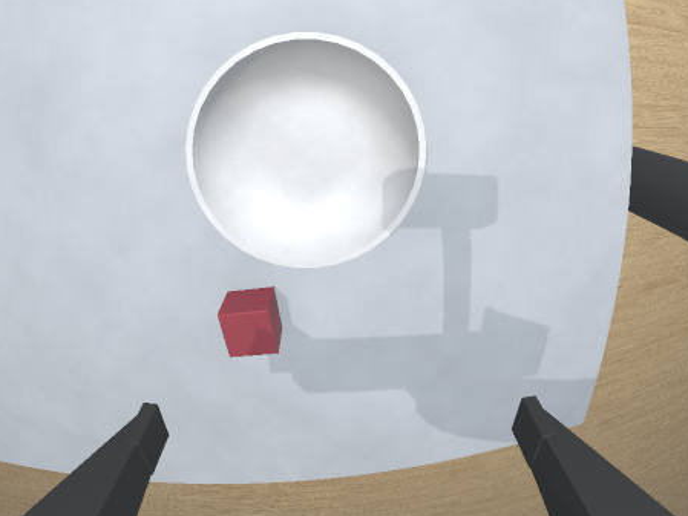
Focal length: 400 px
- the cube at pixel (250,322) distance from viewpoint: 193 millimeters
- depth of the bowl at pixel (305,149): 185 millimeters
- the spot at pixel (583,196) depth value: 205 millimeters
- distance between the bowl at pixel (305,149) and the cube at pixel (250,322): 88 millimeters
- which nearer the spot at pixel (187,262) or the spot at pixel (203,48): The spot at pixel (203,48)
- depth of the spot at pixel (566,199): 205 millimeters
- camera proximity the spot at pixel (216,133) vs the spot at pixel (304,470): The spot at pixel (216,133)
